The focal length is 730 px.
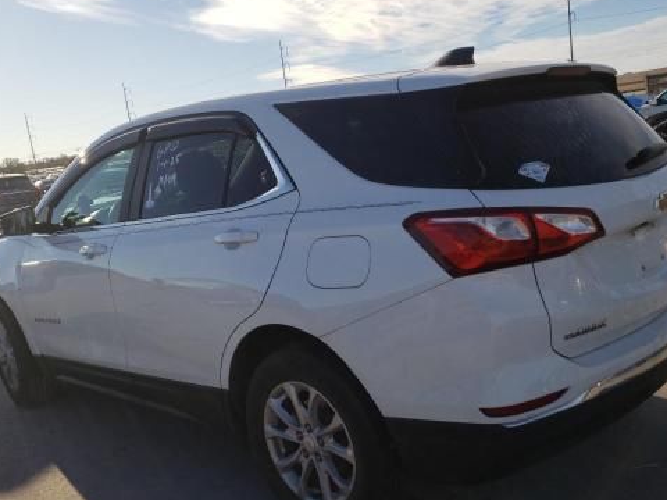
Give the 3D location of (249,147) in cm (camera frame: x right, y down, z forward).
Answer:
(-36, -44, 316)

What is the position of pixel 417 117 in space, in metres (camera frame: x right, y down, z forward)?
(0.30, -0.48, 2.63)

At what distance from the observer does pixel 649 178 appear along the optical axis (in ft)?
9.22

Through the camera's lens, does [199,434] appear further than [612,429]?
Yes

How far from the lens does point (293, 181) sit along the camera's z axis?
9.49 feet

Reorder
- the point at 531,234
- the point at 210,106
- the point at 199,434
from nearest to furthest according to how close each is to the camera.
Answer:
the point at 531,234 < the point at 210,106 < the point at 199,434

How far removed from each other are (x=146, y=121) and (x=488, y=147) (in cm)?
202

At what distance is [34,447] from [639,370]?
11.3 ft

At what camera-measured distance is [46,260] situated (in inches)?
172

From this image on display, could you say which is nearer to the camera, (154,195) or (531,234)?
(531,234)

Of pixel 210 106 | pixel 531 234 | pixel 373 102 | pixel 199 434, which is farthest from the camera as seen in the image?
pixel 199 434

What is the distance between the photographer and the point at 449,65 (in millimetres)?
3279

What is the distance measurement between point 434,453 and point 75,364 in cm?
260

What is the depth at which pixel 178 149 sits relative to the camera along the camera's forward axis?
3.58 metres

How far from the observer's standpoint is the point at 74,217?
4287 mm

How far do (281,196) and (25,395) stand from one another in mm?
3015

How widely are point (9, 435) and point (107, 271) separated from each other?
161 cm

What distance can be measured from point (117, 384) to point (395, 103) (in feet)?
7.32

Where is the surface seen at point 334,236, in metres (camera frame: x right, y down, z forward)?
(0.00, -0.05, 2.64)

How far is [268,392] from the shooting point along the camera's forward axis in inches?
117

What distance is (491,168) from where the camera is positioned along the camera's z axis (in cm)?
245

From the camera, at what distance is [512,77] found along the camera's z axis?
2752 millimetres

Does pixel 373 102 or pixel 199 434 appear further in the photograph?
pixel 199 434
